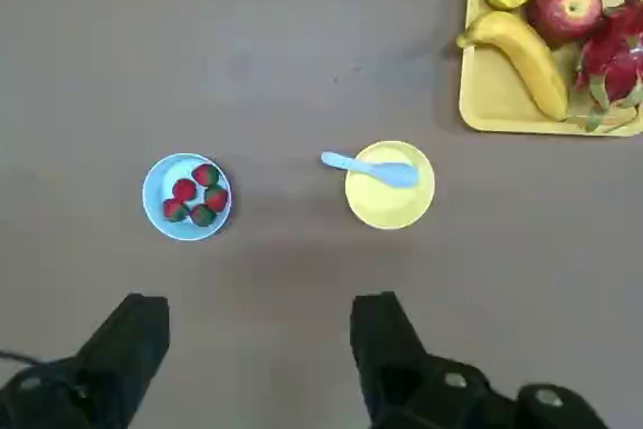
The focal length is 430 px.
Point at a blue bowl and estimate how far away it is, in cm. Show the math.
Position in the image: (174, 167)
Edges: (187, 153), (187, 240)
Size in pixels = 240 - 153 = 87 px
True size ≈ 11.8 cm
Depth = focal length × true size / size in pixels = 430 × 11.8 / 87 = 58.3 cm
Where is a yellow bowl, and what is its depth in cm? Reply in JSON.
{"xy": [384, 207], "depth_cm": 61.5}
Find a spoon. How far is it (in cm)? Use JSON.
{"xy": [394, 173], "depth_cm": 59.1}
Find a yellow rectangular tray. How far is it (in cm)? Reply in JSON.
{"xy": [495, 103], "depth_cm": 59.9}
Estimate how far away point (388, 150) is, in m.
0.598
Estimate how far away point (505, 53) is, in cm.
57.6
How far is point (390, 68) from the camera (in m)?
0.597
